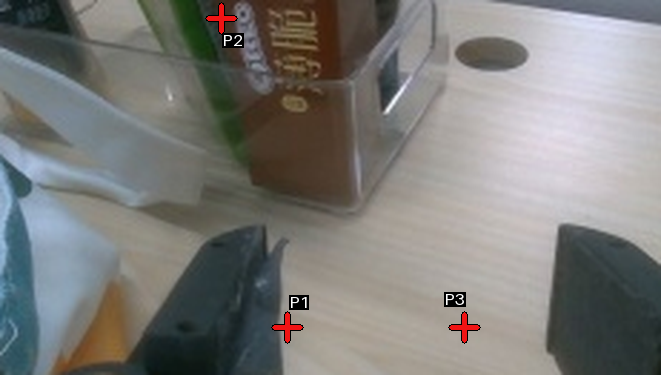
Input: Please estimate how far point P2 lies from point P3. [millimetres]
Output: 164 mm
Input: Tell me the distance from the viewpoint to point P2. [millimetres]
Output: 266 mm
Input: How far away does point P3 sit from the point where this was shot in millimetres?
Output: 254 mm
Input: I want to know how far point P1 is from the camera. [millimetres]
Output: 263 mm
